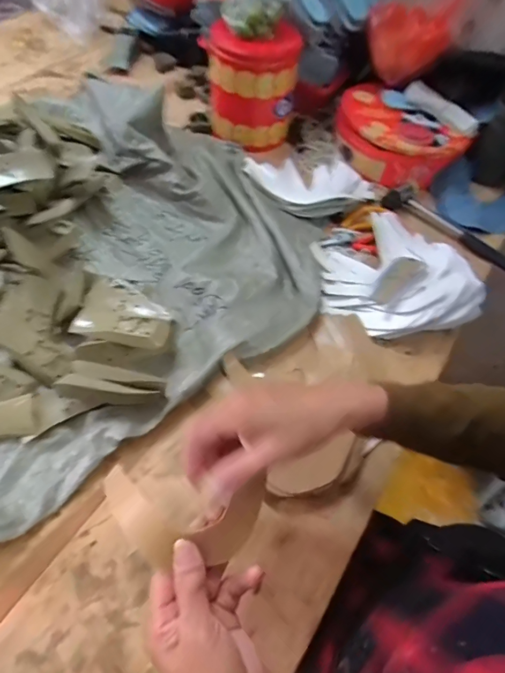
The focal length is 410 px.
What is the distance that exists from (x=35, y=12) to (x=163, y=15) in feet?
1.001

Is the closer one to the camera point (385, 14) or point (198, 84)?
point (385, 14)

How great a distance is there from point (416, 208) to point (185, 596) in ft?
2.182

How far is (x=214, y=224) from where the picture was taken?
63.0 cm

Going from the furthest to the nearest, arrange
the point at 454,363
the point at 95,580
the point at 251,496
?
1. the point at 454,363
2. the point at 95,580
3. the point at 251,496

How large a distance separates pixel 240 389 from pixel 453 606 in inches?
11.23

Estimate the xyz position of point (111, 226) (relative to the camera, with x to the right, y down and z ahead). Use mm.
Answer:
(-217, -170, 628)

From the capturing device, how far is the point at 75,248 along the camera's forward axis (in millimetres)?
588

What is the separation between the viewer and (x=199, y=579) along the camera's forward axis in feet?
0.929

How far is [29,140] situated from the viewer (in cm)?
62.4

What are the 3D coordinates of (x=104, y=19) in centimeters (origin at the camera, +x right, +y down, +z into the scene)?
(-35.7, -76.5, 98.3)

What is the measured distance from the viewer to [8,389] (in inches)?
17.77

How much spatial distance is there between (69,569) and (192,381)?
0.216 meters

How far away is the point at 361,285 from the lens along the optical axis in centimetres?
58.3

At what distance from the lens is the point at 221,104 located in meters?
0.739

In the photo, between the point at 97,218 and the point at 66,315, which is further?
the point at 97,218

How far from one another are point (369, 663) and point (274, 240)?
0.493m

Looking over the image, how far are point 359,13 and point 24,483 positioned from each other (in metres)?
0.917

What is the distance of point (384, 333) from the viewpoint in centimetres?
54.2

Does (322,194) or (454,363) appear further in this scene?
(454,363)

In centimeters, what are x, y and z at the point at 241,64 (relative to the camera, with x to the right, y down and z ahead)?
(-1.8, -44.4, 66.6)

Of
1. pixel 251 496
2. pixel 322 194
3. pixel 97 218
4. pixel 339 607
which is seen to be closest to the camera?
pixel 251 496

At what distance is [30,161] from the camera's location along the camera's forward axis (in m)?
0.582
